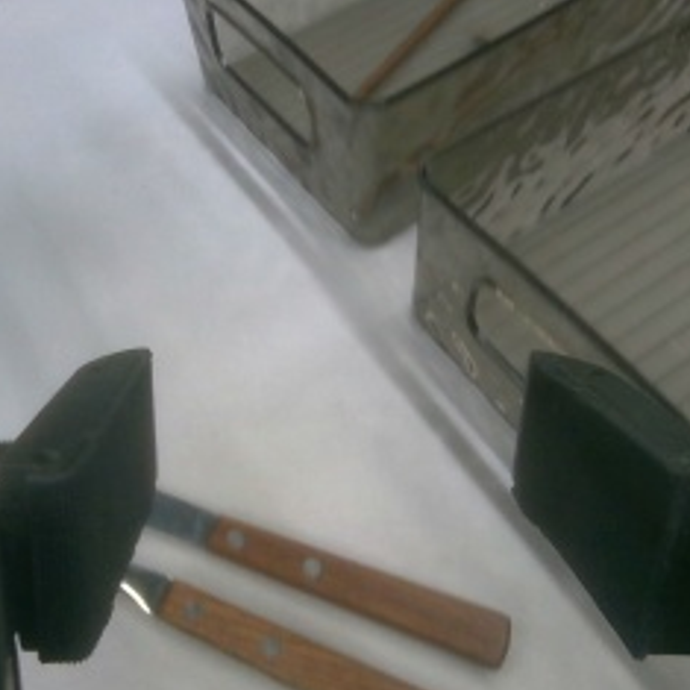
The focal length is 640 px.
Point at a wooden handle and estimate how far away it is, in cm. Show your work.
Location: (424, 612)
Edges: (209, 539), (506, 643)
Apparent size = √((506 - 209)² + (643 - 539)²) = 315 px
Physical size ≈ 9.7 cm
Distance = focal length · physical size / apparent size = 640 · 9.7 / 315 = 19.7 cm
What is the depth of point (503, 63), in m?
0.227
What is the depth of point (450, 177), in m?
0.207
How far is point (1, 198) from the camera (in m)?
0.318
